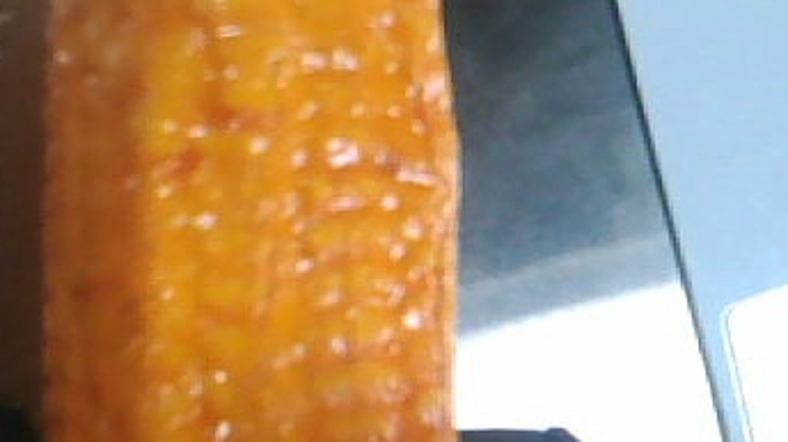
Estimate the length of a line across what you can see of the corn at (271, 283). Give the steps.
Real span ~ 3.8 cm
Opposite edges: (46, 283), (454, 283)
Span in pixels = 454 - 46 = 408 px
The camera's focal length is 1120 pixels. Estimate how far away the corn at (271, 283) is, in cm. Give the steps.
Depth = focal length * real span / span in pixels = 1120 * 3.8 / 408 = 10.4 cm
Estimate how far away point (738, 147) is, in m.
0.233
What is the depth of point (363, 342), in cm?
9.6
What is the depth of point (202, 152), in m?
0.098
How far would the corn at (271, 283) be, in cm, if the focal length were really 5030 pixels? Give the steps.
Depth = focal length * real span / span in pixels = 5030 * 3.8 / 408 = 46.8 cm
